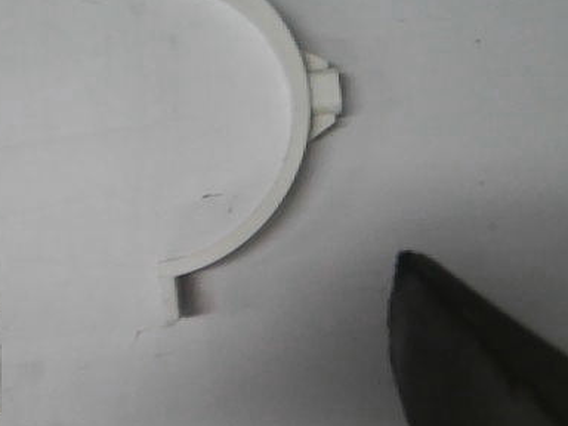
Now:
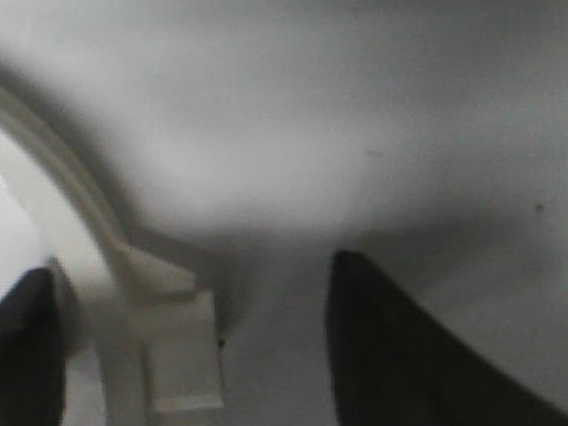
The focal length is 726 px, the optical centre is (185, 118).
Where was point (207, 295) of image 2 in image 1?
[335, 67]
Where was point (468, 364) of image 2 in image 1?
on the gripper
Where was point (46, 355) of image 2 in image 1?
on the gripper
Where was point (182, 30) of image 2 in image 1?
out of view
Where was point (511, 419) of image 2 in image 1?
on the gripper
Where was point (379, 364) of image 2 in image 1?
on the gripper
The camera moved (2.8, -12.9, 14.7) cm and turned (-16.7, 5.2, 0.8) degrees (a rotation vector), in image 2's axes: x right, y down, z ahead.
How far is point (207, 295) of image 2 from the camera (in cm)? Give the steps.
In image 1: (335, 67)
Lens distortion: small
With the camera's turn undone = (335, 67) rotated by (16.7, -5.2, -0.8) degrees = (272, -156)
Shift in y = -156 - 295 = -451 px
Pixels from centre = -156 - 118 = -274 px
Depth = (focal length * move down - pixels from centre * move ahead) / shift = (726 * (-12.9) - (-274) * 14.7) / (-451) = (-9365.4 - (-4027.8)) / (-451) = -5337.6 / (-451) = 11.8 cm
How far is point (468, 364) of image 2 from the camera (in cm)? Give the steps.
In image 1: it moves with the camera, so can't triangulate
Depth: about 8.1 cm
